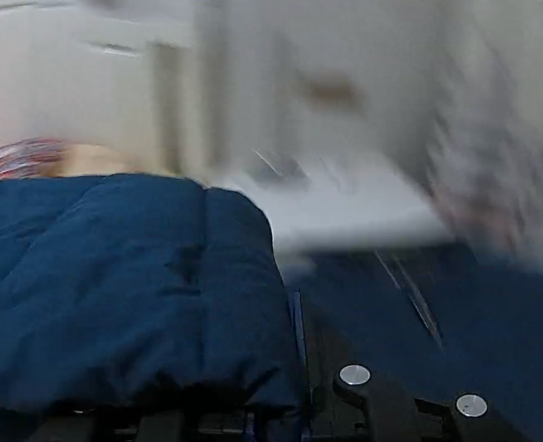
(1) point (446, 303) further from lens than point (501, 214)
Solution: No
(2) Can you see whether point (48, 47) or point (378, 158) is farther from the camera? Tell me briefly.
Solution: Given point (48, 47) and point (378, 158), the farther one from the lens is point (378, 158).
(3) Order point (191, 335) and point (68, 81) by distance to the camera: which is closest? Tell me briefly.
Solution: From the camera's viewpoint, the closer of point (191, 335) and point (68, 81) is point (191, 335).
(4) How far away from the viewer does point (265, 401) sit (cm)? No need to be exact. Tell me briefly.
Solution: The distance between the lens and point (265, 401) is 7 cm.
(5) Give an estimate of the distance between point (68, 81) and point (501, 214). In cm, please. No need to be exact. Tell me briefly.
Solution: The direct distance between point (68, 81) and point (501, 214) works out to 121 cm.
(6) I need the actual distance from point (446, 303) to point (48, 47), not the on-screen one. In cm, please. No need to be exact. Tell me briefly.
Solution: Point (446, 303) and point (48, 47) are 108 cm apart.
